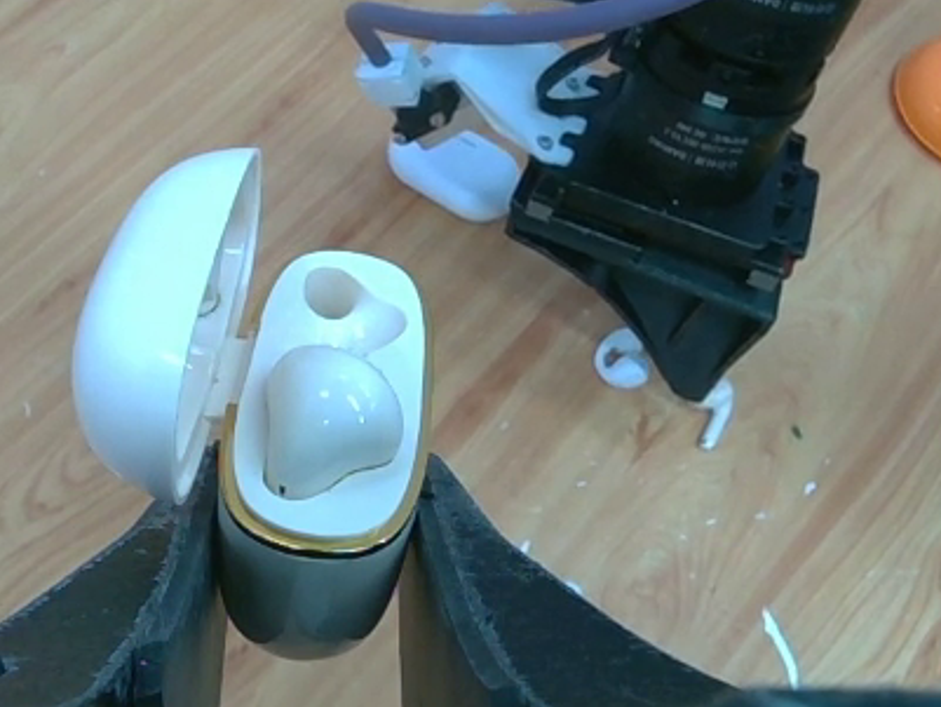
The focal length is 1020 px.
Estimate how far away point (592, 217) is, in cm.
36.0
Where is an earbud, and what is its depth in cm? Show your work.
Position in the image: (334, 405)
Edge pixels: (333, 348), (333, 485)
Size in pixels = 485 − 348 = 137 px
Actual size ≈ 1.4 cm
Distance = focal length × actual size ÷ size in pixels = 1020 × 1.4 ÷ 137 = 10.4 cm
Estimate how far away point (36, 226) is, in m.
0.48
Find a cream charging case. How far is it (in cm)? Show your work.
Position in the image: (181, 386)
Edge pixels: (129, 213), (403, 550)
Size in pixels = √((403 − 129)² + (550 − 213)²) = 434 px
Actual size ≈ 4.7 cm
Distance = focal length × actual size ÷ size in pixels = 1020 × 4.7 ÷ 434 = 11.0 cm
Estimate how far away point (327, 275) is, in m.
0.13
